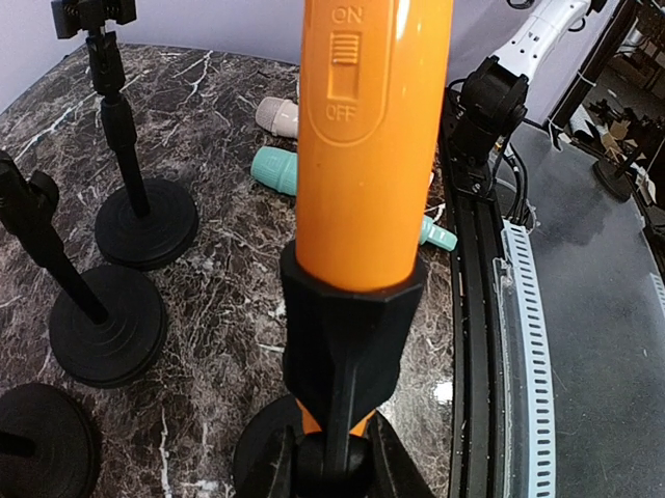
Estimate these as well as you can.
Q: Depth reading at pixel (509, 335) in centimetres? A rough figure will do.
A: 34 centimetres
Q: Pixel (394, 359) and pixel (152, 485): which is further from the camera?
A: Pixel (152, 485)
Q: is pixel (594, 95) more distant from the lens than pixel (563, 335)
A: Yep
